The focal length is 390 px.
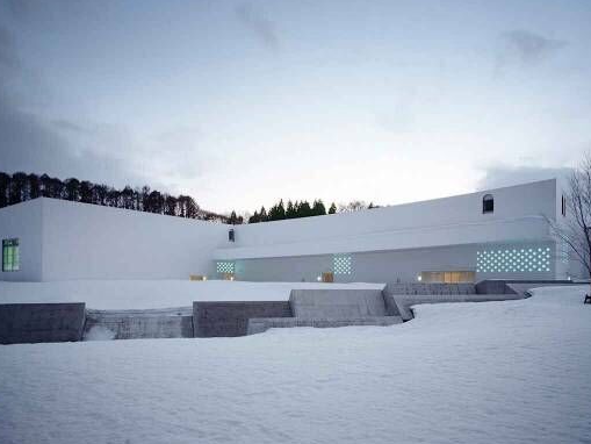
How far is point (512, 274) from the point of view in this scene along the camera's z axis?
21992 mm

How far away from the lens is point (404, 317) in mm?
12053

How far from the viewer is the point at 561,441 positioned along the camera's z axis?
2.83m

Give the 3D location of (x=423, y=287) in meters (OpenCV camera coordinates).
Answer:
(5.83, 3.00, 17.28)

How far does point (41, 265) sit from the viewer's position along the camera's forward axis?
82.1 feet

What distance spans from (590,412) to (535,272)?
2054 cm

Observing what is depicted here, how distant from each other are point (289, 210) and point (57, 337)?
51.7 meters

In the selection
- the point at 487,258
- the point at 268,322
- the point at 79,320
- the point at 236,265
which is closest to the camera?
the point at 268,322

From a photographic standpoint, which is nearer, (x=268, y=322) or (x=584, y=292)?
(x=268, y=322)

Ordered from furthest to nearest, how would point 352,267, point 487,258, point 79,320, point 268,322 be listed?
point 352,267 > point 487,258 > point 79,320 > point 268,322

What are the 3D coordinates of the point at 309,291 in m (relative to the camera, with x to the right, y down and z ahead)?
(0.55, 2.61, 14.53)

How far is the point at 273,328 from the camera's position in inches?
434

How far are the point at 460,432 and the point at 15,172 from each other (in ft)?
247

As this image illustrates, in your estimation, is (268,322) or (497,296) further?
(497,296)

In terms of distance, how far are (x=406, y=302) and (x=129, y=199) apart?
224 ft

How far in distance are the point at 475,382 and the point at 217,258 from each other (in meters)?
34.0

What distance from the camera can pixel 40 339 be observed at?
12294 millimetres

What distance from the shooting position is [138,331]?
14443 mm

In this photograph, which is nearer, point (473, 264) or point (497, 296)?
point (497, 296)

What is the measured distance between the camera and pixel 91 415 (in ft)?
12.1

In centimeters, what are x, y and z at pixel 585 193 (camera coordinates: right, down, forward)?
(1073, -104, 1369)

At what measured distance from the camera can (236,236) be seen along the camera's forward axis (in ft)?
129

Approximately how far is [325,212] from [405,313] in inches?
1987
